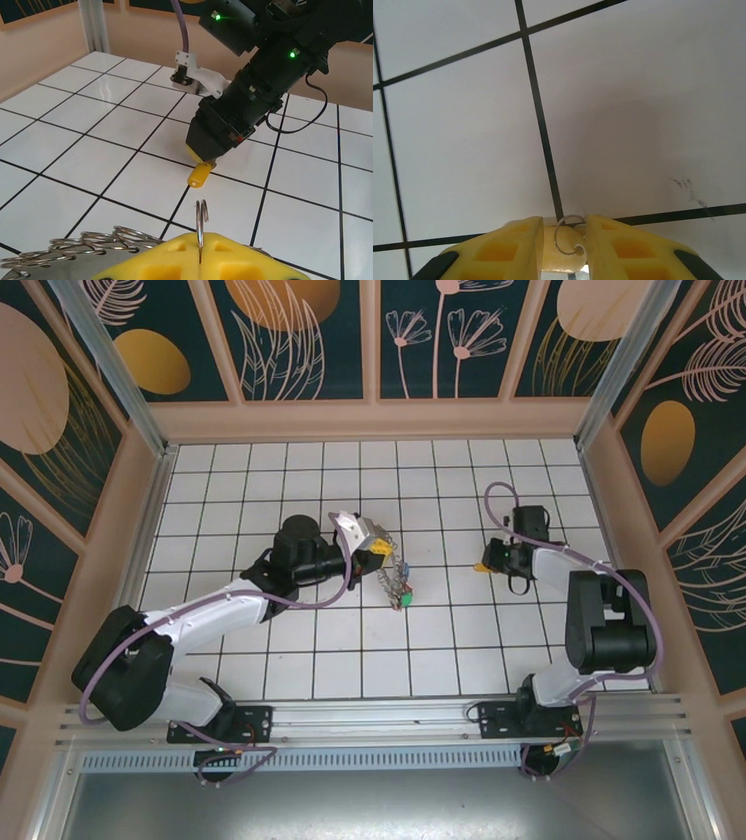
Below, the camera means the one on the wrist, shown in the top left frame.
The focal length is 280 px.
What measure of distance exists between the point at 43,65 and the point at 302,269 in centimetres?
65.2

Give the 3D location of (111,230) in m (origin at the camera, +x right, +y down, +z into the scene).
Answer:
(-0.088, 0.107, 0.332)

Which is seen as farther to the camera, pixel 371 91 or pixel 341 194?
pixel 371 91

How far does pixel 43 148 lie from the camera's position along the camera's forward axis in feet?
1.446

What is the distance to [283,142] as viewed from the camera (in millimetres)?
470

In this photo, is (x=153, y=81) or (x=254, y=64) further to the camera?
(x=153, y=81)

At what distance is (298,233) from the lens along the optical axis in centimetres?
33.4

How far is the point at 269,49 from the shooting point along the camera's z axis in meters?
0.289

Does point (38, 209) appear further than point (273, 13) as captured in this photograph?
Yes

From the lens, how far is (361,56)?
558 millimetres

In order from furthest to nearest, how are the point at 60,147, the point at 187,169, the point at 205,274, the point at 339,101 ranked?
the point at 339,101
the point at 60,147
the point at 187,169
the point at 205,274

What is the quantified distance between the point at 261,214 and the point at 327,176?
13.2cm

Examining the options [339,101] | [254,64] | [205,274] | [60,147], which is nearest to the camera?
[205,274]

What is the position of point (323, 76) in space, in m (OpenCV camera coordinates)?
(0.300, -0.139, 0.609)

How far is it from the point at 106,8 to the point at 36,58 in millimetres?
221

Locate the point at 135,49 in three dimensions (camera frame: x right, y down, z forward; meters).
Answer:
(-0.135, -0.242, 0.759)

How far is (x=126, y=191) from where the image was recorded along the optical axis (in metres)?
0.379

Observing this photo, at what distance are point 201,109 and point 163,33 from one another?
443 millimetres

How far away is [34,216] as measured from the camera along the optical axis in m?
0.344

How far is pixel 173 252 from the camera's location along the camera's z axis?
0.255 feet

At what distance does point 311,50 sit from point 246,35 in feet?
0.215

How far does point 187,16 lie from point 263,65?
0.422 metres

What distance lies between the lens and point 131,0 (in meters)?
0.687
